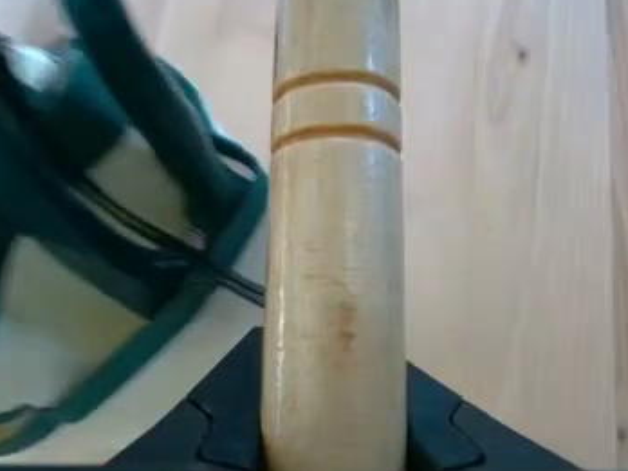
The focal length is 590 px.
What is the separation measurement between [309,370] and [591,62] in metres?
0.21

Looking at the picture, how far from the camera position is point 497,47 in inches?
10.01

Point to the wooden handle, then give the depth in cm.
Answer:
(336,226), 7.1 cm

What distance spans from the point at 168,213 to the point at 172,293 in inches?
0.78

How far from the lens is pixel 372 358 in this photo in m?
0.07

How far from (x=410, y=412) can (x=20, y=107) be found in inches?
3.51

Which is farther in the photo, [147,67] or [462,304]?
[462,304]

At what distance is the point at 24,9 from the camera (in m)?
0.44

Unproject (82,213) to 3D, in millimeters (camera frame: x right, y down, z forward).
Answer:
(-51, -5, 123)

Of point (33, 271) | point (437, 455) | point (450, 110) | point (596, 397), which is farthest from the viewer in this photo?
point (450, 110)

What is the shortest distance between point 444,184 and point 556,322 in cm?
6.7

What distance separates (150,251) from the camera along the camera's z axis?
138mm

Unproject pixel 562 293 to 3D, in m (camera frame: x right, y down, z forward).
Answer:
(0.084, 0.020, 0.211)

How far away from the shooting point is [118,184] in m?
0.13

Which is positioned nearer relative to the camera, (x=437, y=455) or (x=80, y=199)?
(x=437, y=455)

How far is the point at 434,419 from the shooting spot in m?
0.07

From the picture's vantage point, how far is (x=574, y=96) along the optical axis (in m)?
0.23

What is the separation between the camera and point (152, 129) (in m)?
0.13
